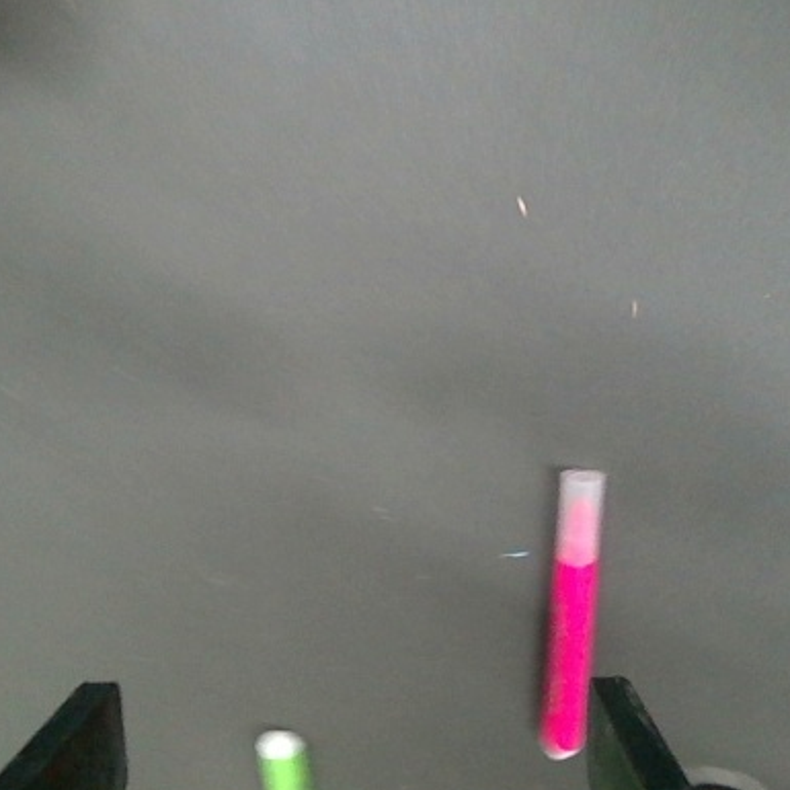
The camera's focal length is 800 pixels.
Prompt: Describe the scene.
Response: A plain grey surface fills most of the view, with a bright pink, tube-like object with a pale end lying at the lower right. A green object with a white end is partly visible at the bottom edge, between two dark gripper fingers. A few tiny light specks are scattered on the surface.

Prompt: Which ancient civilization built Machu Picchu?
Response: The Inca

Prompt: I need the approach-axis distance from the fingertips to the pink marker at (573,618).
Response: 6.1 in

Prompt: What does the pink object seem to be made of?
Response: It seems to be made of plastic.

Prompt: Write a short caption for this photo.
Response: Gripper above brightly coloured objects on grey

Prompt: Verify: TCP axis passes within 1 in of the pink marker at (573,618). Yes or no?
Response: no

